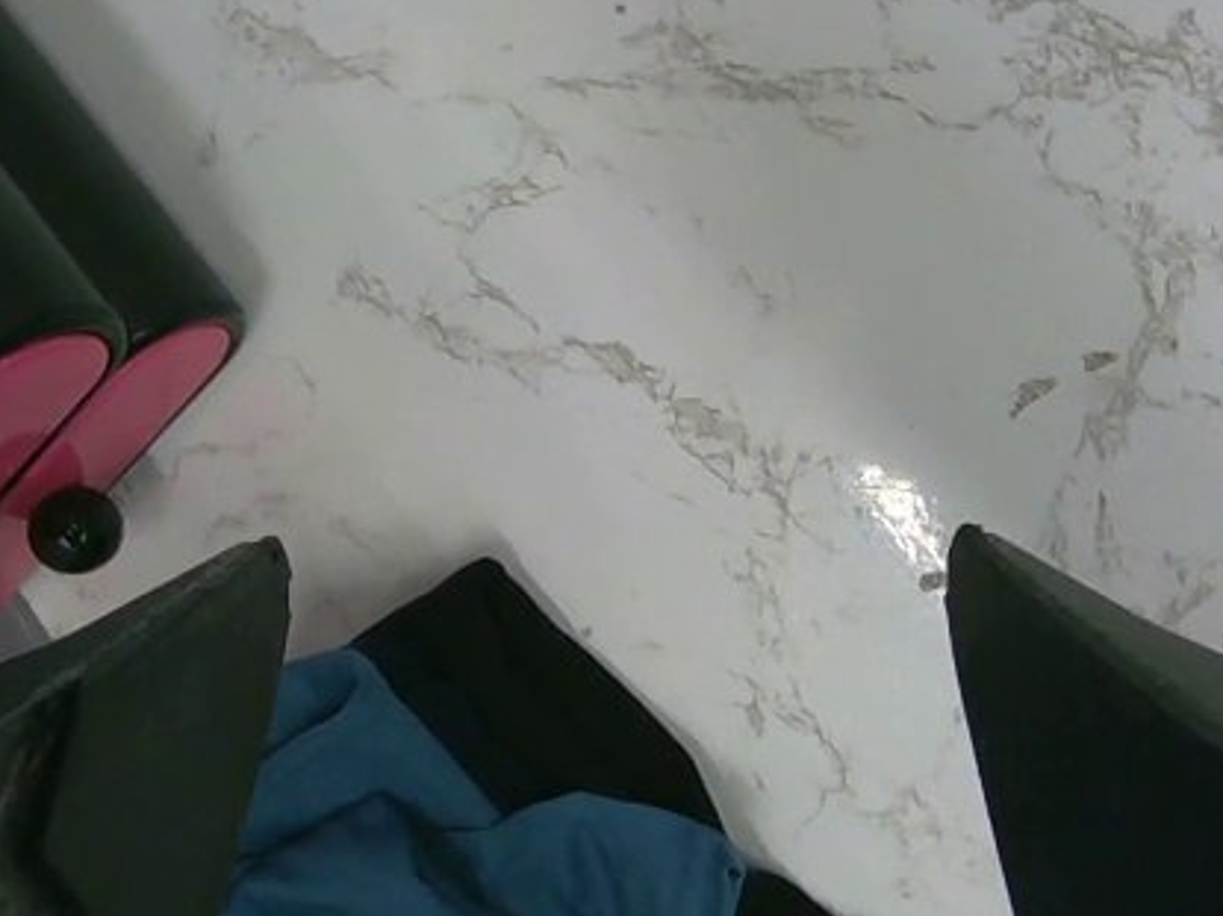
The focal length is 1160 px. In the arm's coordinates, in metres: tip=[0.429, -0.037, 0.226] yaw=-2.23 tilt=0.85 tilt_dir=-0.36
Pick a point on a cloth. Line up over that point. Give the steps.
Cloth: at (499, 908)
Where the gripper would land: (845, 422)
Error right in the image ≈ -0.097 m
Error up in the image ≈ -0.147 m
Image right, in the arm's axes = (cos(yaw), sin(yaw)) = (cos(-2.23), sin(-2.23)) = (-0.612, -0.790)
Image up, in the arm's axes = (-sin(yaw), cos(yaw)) = (0.790, -0.612)
Move = error right * image right + error up * image up = -0.097 * (-0.612, -0.790) + (-0.147) * (0.790, -0.612) = (-0.057, 0.167) m
New position = tip + move = (0.429, -0.037) + (-0.057, 0.167) = (0.372, 0.130) m
Distance to move = sqrt((-0.057)^2 + 0.167^2) = 0.176 m
Lined up already (within 0.02 m)? 0.176 >= 0.02, so no
